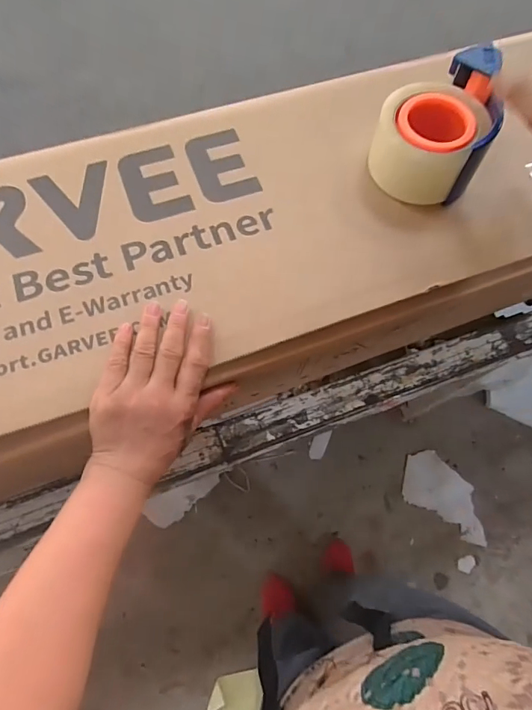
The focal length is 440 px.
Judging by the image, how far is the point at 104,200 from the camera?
0.433 meters

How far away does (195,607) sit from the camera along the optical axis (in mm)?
1177

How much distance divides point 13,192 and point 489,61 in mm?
483

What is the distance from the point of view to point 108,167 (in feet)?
1.465

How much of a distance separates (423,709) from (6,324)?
396mm

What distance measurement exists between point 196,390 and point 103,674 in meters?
1.156

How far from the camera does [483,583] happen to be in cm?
123.9

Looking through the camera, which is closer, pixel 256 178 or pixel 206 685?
pixel 256 178

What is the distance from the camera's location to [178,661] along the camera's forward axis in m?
1.133

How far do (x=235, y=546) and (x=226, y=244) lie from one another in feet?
3.441

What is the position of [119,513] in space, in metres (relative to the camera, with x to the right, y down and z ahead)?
(-0.111, 0.121, 0.332)

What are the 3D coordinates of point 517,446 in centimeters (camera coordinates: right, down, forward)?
(80.1, 29.2, 138.7)

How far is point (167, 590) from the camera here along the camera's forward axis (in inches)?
46.88

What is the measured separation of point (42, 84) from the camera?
2.133 ft

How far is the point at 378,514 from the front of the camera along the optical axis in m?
1.282

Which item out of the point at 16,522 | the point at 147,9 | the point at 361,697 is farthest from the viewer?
the point at 147,9

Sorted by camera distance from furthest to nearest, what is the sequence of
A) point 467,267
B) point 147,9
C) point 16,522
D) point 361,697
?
point 147,9
point 16,522
point 467,267
point 361,697

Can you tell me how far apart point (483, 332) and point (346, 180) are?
31.0cm

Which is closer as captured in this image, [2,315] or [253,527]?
[2,315]

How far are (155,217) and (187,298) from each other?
0.322 feet

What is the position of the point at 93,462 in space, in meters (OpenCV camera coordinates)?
(-0.142, 0.088, 0.356)

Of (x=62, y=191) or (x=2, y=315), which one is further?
(x=62, y=191)

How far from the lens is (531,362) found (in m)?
1.390
